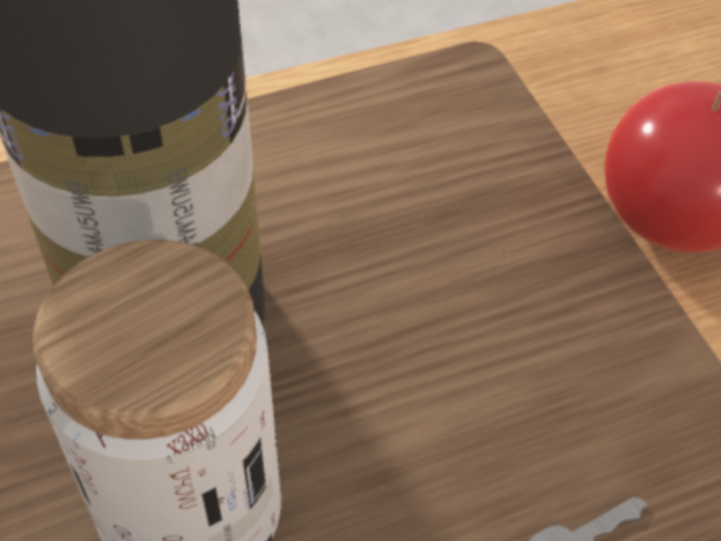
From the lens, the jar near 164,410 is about 30.2 cm away.
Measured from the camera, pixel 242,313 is 32.2 cm away.
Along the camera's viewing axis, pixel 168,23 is 31.2 cm out.
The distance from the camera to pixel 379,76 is 58.1 cm.
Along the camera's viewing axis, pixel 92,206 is 36.2 cm out.
